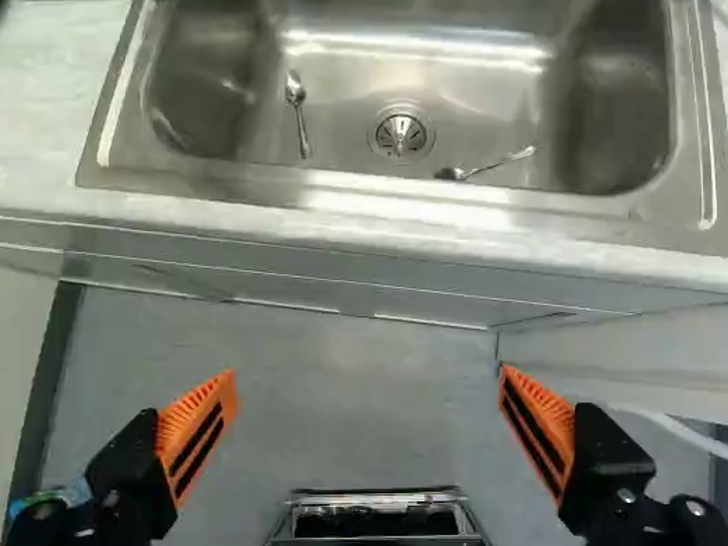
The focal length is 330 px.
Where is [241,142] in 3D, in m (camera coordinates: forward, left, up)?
(0.544, 0.194, 0.205)

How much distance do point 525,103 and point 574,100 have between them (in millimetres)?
69

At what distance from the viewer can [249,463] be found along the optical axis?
98.8 centimetres

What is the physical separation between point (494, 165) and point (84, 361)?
1334 millimetres

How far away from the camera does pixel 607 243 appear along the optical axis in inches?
11.98

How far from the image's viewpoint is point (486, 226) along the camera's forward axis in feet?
1.003

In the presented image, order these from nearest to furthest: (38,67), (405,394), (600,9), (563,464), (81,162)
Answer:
(563,464) → (81,162) → (38,67) → (600,9) → (405,394)

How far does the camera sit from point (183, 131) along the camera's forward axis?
0.413 meters

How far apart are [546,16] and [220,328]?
1085mm

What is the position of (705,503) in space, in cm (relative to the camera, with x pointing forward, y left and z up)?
(9.2, -10.5, -7.0)

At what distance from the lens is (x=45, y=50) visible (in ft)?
1.299

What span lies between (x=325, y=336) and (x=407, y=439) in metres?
0.414

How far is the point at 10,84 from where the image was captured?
389 millimetres

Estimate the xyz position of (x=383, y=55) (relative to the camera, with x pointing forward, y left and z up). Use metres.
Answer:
(0.580, -0.032, 0.360)

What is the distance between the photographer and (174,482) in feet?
0.388

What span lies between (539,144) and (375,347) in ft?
2.367

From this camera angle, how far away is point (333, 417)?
1.003 metres

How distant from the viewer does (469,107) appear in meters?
0.563

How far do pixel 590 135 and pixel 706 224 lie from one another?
224mm

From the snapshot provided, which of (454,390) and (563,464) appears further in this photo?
(454,390)

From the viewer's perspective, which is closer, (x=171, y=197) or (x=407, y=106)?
(x=171, y=197)

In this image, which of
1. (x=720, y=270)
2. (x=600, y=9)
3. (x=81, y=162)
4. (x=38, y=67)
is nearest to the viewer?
(x=720, y=270)

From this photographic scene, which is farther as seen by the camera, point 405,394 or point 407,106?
point 405,394
